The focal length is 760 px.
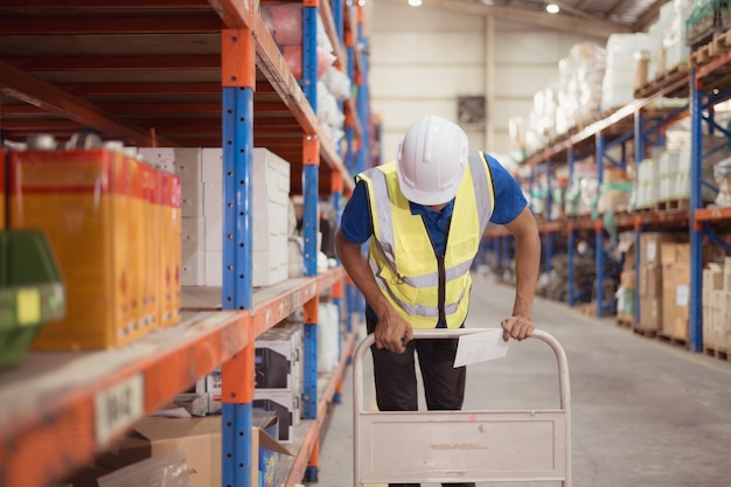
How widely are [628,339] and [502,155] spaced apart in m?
13.7

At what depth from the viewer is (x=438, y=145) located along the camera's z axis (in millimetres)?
2715

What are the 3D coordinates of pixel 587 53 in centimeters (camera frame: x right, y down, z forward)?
(346, -296, 1184)

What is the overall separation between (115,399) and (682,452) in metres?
4.35

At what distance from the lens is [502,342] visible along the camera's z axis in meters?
2.58

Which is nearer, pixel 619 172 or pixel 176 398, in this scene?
pixel 176 398

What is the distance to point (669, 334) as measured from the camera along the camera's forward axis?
29.6ft

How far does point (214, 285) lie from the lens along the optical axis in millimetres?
2770

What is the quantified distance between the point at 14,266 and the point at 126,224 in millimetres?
293

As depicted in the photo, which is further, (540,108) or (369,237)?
(540,108)

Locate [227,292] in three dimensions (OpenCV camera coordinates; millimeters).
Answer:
(-374, 133, 2062)

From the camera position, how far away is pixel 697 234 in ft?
27.0

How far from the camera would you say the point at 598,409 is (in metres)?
5.79

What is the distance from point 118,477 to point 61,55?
1.53 metres

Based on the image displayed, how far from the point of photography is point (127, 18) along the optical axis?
7.71 feet

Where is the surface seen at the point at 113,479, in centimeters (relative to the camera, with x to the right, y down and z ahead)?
(-66, 62, 200)

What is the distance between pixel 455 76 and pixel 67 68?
23.5 m

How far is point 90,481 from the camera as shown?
2164mm

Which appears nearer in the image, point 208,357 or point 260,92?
point 208,357

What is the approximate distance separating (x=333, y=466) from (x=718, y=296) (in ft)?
16.1

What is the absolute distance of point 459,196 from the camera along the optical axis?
2.91m

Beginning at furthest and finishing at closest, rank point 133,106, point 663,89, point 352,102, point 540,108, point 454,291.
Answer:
point 540,108, point 663,89, point 352,102, point 133,106, point 454,291

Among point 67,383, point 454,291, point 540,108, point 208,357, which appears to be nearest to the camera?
point 67,383
